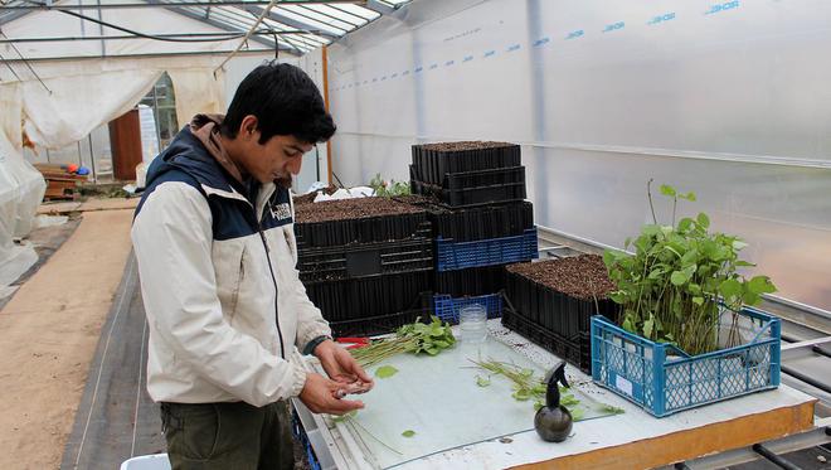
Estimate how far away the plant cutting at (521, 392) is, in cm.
211.5
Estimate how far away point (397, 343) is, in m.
2.51
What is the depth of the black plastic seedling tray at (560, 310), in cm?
234.8
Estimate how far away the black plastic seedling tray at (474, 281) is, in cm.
285.9
